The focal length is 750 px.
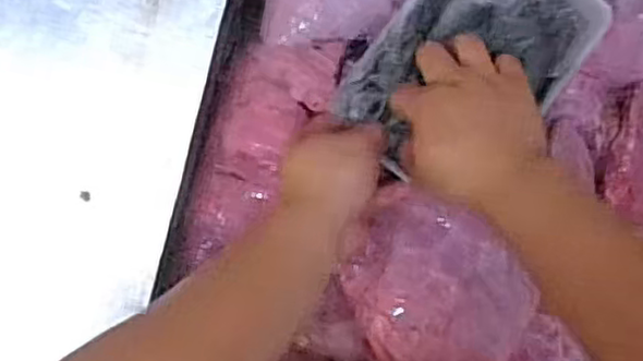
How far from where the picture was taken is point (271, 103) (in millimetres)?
569

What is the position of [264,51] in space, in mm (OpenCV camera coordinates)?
(-44, -100, 589)

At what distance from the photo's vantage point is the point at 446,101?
1.622 ft

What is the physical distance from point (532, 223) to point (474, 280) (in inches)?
7.47

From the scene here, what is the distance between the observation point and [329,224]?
45.6 cm

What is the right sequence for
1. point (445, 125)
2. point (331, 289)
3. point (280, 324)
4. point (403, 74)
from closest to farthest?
point (280, 324) < point (445, 125) < point (403, 74) < point (331, 289)

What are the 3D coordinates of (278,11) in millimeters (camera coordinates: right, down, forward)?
(-33, -132, 590)

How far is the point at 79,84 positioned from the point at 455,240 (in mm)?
303

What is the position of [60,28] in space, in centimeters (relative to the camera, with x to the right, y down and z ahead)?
(-17.0, -10.0, 51.0)

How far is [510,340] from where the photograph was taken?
2.049 ft

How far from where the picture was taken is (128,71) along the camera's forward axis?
1.701ft

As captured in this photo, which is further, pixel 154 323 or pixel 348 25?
pixel 348 25

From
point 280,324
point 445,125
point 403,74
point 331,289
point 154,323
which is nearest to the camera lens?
point 154,323

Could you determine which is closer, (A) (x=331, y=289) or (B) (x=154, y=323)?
(B) (x=154, y=323)

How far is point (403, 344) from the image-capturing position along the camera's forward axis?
23.61 inches

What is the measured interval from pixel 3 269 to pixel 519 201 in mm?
342

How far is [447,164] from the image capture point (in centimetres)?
47.5

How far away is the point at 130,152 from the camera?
52.3 centimetres

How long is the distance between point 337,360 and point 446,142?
22.9 cm

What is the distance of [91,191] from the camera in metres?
0.520

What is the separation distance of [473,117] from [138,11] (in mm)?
234

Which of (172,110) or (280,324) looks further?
(172,110)

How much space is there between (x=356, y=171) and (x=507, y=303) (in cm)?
22.5
